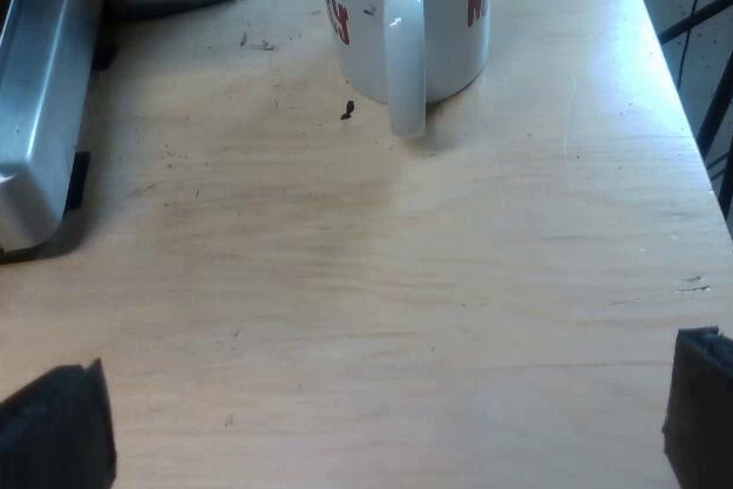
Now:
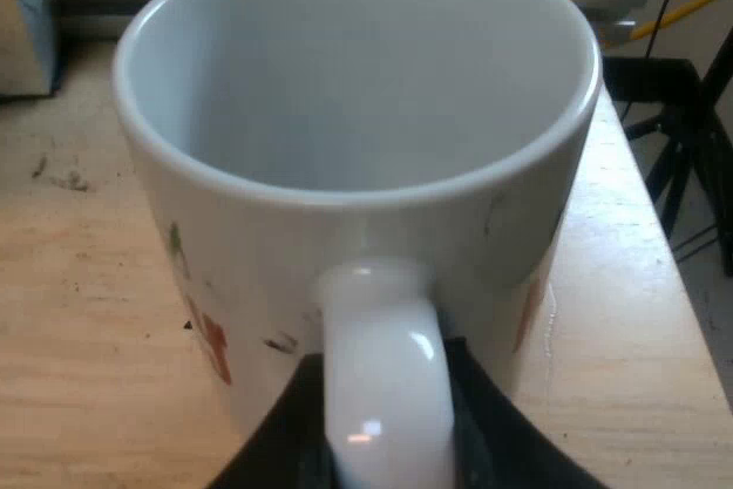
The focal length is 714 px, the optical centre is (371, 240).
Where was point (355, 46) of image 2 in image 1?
out of view
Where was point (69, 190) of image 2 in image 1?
[263, 51]
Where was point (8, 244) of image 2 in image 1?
[233, 83]
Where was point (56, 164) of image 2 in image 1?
[253, 37]
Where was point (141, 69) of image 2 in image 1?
out of view
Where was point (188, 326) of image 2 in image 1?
[342, 119]
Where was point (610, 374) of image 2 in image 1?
[613, 125]
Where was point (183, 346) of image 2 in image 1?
[341, 130]
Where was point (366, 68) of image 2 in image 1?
out of view
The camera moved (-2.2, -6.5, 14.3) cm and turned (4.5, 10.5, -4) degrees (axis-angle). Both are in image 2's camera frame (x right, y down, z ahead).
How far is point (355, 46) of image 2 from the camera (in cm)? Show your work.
In image 1: out of view, so can't triangulate
Depth ~ 16.8 cm
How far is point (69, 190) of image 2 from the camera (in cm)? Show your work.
In image 1: (263, 51)
Lens distortion: small
Corrected for the turn = (263, 51) rotated by (-4.5, -10.5, 4) degrees = (139, 91)
Parallax in y = 91 - 190 = -99 px
Pixels from centre = 91 - 240 = -149 px
Depth = (focal length * move down - pixels from centre * move ahead) / parallax = (714 * (-6.5) - (-149) * 14.3) / (-99) = (-4641 - (-2130.7)) / (-99) = -2510.3 / (-99) = 25.4 cm
